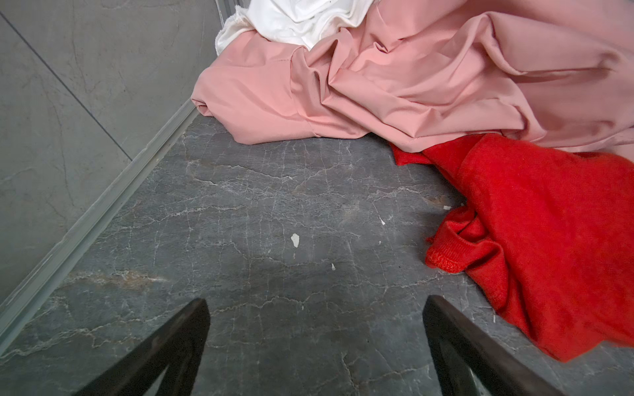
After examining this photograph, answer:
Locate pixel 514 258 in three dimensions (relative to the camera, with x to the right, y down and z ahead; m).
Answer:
(0.116, 0.039, 0.130)

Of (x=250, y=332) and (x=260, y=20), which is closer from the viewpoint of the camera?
(x=250, y=332)

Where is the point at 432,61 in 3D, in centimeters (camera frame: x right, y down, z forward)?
(9.3, -9.5, 17.8)

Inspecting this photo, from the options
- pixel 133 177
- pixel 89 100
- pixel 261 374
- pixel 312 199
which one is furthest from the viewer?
pixel 133 177

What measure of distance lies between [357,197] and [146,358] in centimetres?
15.9

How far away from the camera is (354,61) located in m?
0.20

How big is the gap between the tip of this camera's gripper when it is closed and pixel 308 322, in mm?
54

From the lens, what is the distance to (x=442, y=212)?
0.19m

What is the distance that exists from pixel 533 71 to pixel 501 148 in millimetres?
47

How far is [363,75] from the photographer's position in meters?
0.19

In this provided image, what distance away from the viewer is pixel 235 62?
223 millimetres

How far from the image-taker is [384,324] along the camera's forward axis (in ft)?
0.46

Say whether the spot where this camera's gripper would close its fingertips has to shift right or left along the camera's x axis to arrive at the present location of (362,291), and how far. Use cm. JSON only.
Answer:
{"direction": "right", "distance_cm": 3.2}

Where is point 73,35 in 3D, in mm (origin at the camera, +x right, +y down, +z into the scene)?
(-220, -128, 199)

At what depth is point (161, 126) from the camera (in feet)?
1.00

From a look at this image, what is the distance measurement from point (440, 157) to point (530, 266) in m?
0.09

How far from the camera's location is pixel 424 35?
7.67 inches

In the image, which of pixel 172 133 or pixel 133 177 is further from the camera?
pixel 172 133

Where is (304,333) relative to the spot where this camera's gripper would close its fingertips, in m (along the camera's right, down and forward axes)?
(-0.007, 0.033, 0.043)

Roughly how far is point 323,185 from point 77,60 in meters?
0.25

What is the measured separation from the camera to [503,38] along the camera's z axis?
152 millimetres

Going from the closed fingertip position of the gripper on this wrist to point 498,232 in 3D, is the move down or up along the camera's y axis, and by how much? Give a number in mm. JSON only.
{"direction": "up", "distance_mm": 25}

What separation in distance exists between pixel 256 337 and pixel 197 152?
0.17 m

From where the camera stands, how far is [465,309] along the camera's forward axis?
5.74 inches

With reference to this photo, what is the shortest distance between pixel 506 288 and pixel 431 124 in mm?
115

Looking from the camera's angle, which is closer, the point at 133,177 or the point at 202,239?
the point at 202,239

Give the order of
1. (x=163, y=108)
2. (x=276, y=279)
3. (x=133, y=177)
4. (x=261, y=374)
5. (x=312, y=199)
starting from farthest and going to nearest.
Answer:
(x=163, y=108) > (x=133, y=177) > (x=312, y=199) > (x=276, y=279) > (x=261, y=374)
